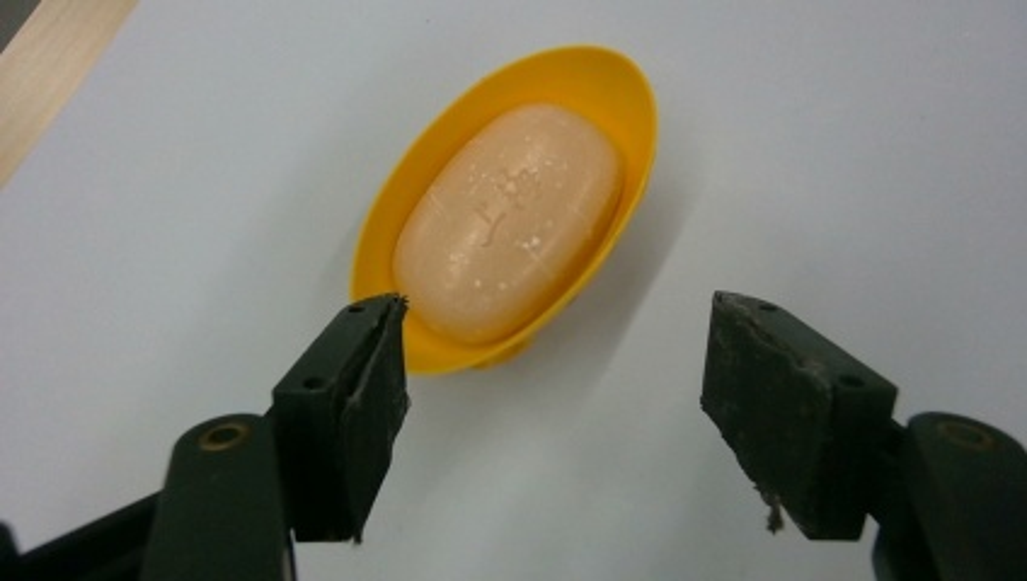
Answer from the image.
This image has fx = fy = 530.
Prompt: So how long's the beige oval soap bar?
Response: approximately 9.3 centimetres

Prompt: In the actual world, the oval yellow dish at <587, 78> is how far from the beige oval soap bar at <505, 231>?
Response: approximately 6.7 centimetres

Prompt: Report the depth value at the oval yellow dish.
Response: approximately 19.4 centimetres

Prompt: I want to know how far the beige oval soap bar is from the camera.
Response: approximately 18.1 centimetres

